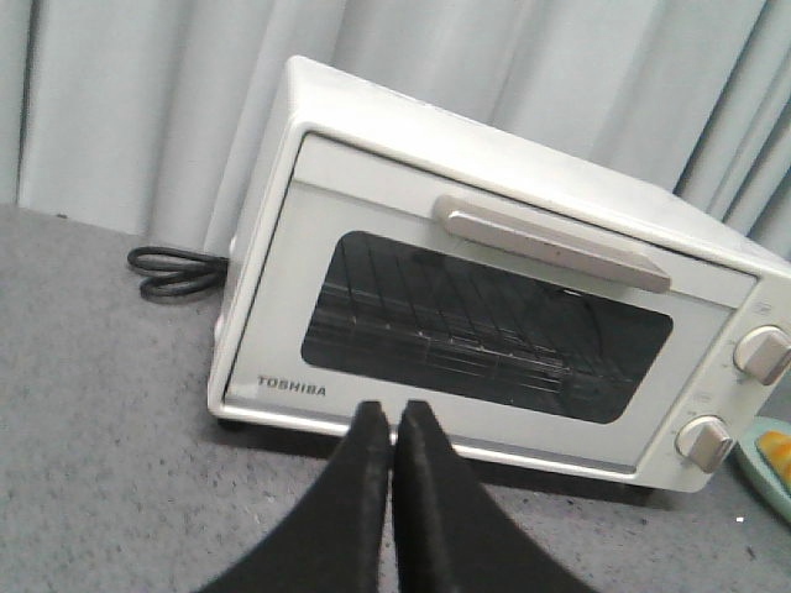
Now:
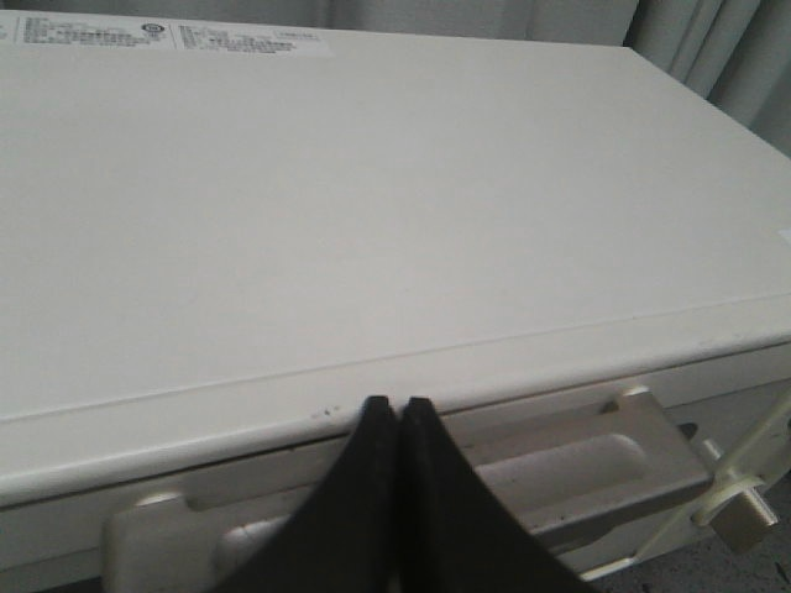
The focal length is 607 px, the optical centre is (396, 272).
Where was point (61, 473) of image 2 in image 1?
[429, 165]
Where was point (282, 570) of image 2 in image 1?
on the gripper
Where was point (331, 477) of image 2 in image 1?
on the gripper
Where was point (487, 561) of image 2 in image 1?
on the gripper
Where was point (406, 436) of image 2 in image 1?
on the gripper
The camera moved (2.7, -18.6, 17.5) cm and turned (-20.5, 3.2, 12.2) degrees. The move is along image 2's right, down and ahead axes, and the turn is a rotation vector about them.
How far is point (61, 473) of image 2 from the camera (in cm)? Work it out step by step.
In image 1: (429, 165)
Lens distortion: small
Without the rotation = (429, 165) rotated by (20.5, -3.2, -12.2) degrees = (345, -85)
Disparity in y = -85 - 473 = -558 px
Pixels from centre = -85 - 272 = -357 px
Depth = (focal length * move down - pixels from centre * move ahead) / disparity = (607 * (-18.6) - (-357) * 17.5) / (-558) = (-11290.2 - (-6247.5)) / (-558) = -5042.7 / (-558) = 9.0 cm
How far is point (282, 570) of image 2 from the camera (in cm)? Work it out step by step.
In image 1: it moves with the camera, so can't triangulate
Depth ~ 6.3 cm
